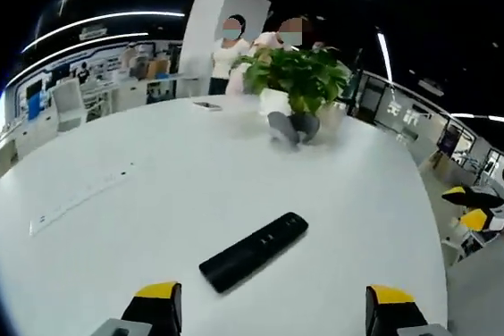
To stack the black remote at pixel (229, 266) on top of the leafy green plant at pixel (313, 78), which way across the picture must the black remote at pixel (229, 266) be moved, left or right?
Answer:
right
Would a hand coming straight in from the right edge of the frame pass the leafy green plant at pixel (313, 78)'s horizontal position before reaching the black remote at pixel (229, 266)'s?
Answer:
yes
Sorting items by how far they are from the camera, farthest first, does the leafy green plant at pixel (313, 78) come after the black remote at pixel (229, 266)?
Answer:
no
